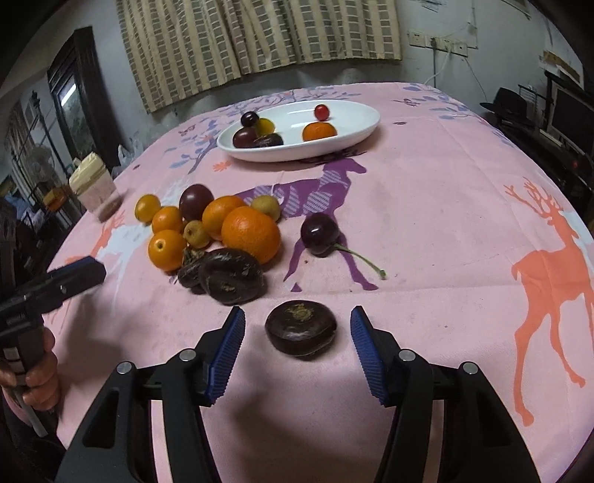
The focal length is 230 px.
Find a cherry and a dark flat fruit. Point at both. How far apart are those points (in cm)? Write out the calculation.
Cherry: pixel (319, 232), depth ≈ 15.9 cm
Dark flat fruit: pixel (301, 328), depth ≈ 10.9 cm
Difference in the image plane ≈ 5.3 cm
Depth difference = 15.9 − 10.9 = 5.0 cm
Distance = √(difference in the image plane² + depth difference²) = √(5.3² + 5.0²) = 7.3 cm
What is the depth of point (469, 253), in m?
0.137
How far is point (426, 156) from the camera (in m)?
0.232
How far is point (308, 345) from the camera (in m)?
0.106
